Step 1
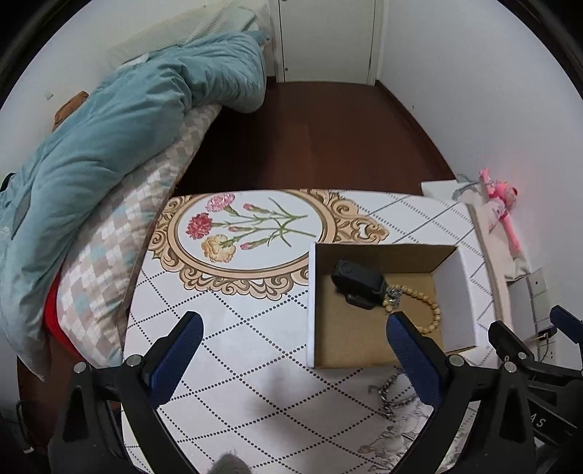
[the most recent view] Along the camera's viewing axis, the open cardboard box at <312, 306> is 19 cm out.
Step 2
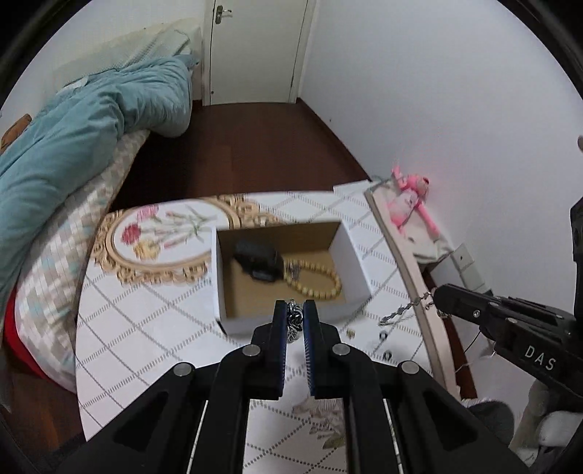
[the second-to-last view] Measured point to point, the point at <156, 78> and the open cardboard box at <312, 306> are 53 cm apart.
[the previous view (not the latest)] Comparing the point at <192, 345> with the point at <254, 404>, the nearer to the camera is the point at <192, 345>.
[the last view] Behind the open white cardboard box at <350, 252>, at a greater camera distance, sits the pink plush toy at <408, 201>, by 47 cm.
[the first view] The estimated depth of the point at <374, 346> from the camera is 23 cm.
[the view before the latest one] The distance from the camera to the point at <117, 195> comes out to 33 cm.
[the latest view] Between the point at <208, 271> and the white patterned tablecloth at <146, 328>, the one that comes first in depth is the white patterned tablecloth at <146, 328>.
